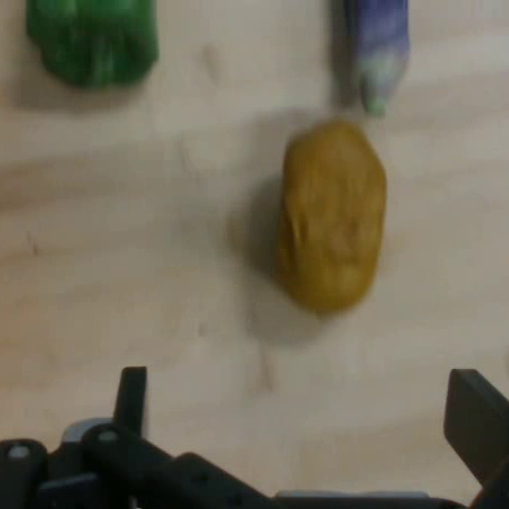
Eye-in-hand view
Of the brownish-yellow potato at (331, 216) and the board at (102, 279), the camera is closer to the brownish-yellow potato.
For the brownish-yellow potato at (331, 216), the width is 0.05 m.
The longest visible dimension of the brownish-yellow potato at (331, 216) is 0.09 m.
The camera is separated from the green pepper at (91, 39) by 0.34 m.
